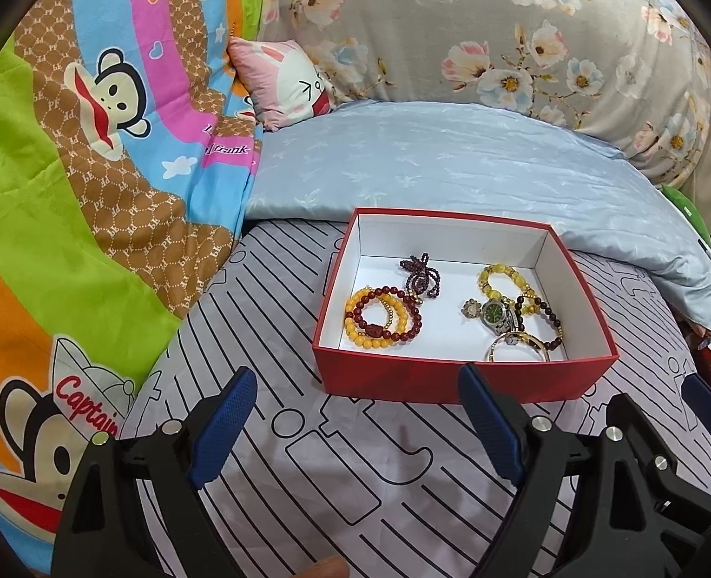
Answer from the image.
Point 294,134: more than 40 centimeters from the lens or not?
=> Yes.
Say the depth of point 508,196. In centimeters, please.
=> The depth is 37.3 centimeters.
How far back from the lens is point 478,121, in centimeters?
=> It's 75.4 centimeters away.
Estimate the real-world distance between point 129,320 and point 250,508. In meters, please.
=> approx 0.220 meters
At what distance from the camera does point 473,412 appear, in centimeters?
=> Roughly 9.3 centimeters from the viewpoint.
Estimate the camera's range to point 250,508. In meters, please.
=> The depth is 0.147 meters.
